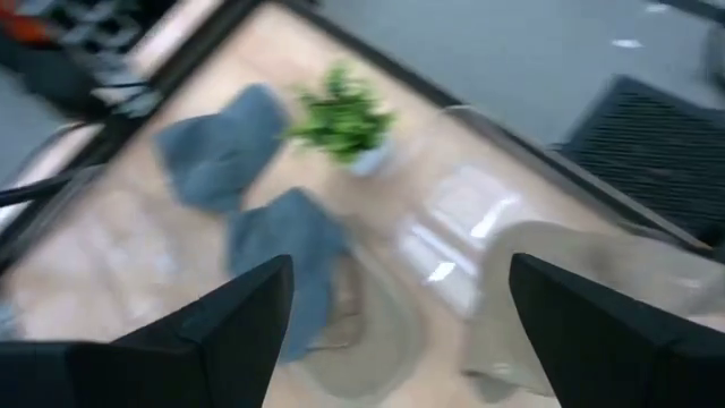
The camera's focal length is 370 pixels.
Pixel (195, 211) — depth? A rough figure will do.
Pixel (195, 211) is at a depth of 24 inches.
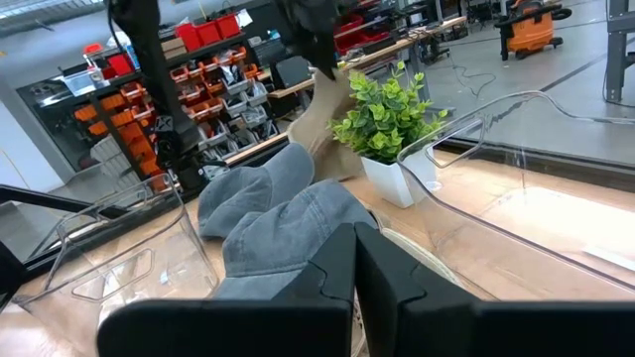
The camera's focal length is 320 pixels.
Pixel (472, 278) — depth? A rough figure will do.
Pixel (472, 278) is at a depth of 11 inches.
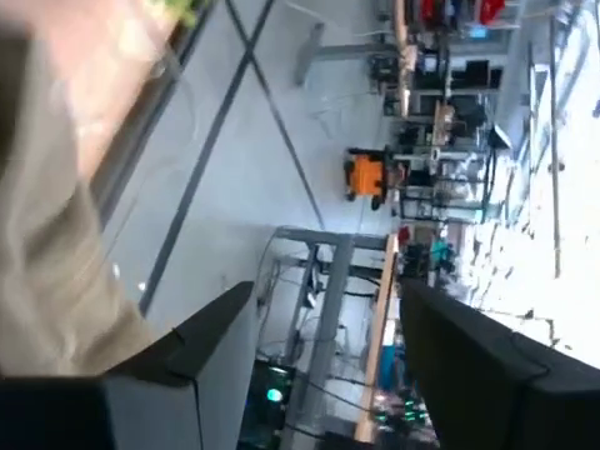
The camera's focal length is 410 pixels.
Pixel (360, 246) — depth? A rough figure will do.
Pixel (360, 246) is at a depth of 109 inches.
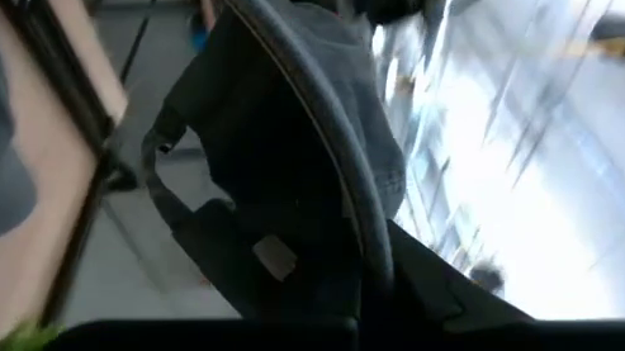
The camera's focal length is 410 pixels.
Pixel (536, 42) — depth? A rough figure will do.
Pixel (536, 42) is at a depth of 136 inches.
